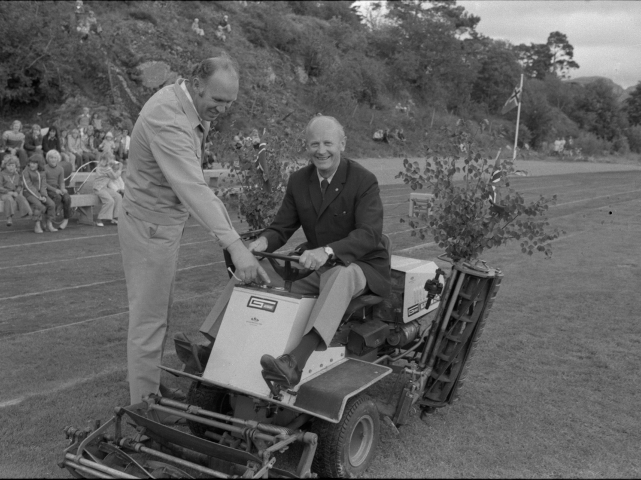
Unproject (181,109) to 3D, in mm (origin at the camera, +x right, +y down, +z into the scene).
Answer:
(-838, -788, 3946)

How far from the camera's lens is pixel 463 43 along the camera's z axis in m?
60.2

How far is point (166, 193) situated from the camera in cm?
403

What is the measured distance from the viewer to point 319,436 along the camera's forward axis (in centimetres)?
366

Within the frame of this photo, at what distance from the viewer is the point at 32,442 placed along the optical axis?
402 cm

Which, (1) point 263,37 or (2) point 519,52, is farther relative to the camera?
(2) point 519,52

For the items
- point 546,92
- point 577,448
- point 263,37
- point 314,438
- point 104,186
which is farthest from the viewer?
point 546,92

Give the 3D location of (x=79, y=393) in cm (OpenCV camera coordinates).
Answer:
(-178, 114, 485)

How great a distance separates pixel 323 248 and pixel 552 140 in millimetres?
59755

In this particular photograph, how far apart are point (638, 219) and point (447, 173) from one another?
14209 millimetres

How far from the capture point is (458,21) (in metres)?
61.6

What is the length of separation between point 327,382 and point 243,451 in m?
0.75

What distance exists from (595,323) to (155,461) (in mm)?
5378

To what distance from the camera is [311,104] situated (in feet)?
129

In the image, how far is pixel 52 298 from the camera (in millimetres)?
7716

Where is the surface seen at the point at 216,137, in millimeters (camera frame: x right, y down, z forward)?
(-1506, -1479, 9501)

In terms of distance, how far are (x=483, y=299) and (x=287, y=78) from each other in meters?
37.5

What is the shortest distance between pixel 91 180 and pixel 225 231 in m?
15.0

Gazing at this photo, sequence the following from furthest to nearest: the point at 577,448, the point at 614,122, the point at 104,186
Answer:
1. the point at 614,122
2. the point at 104,186
3. the point at 577,448

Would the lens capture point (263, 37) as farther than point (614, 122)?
No

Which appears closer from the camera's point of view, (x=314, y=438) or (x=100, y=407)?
(x=314, y=438)

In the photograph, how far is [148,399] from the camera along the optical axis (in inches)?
148

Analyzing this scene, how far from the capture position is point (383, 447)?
419 centimetres
